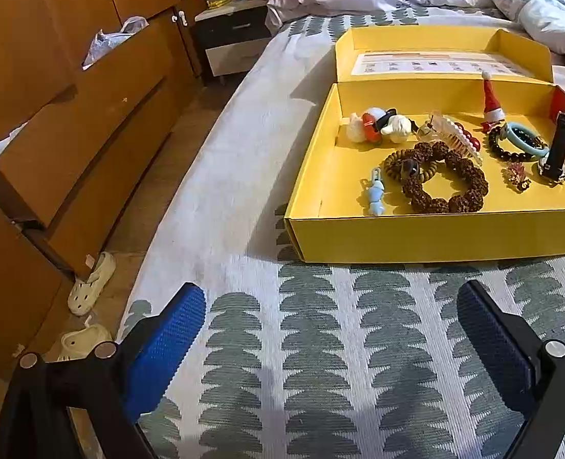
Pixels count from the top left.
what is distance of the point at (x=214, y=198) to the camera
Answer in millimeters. 364mm
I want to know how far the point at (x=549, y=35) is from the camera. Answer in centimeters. 40.2cm
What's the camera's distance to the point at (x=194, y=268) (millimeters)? 304mm
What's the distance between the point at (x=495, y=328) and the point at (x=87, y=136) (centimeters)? 93.7cm
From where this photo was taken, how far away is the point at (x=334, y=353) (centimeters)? 22.0cm
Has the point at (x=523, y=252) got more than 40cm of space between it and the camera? No
